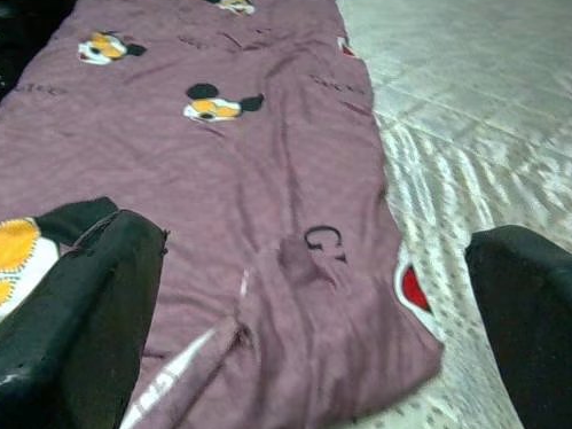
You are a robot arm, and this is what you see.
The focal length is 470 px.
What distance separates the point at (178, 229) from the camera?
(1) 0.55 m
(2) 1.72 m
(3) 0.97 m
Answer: 1
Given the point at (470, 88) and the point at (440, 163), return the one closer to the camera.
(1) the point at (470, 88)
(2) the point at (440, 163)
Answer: 2
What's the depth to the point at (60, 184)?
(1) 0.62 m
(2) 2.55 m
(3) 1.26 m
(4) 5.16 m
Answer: 1
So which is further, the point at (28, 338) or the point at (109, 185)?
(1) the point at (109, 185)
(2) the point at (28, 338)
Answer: 1
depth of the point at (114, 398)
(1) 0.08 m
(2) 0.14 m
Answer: 1
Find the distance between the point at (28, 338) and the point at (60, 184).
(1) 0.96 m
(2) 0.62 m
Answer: 2
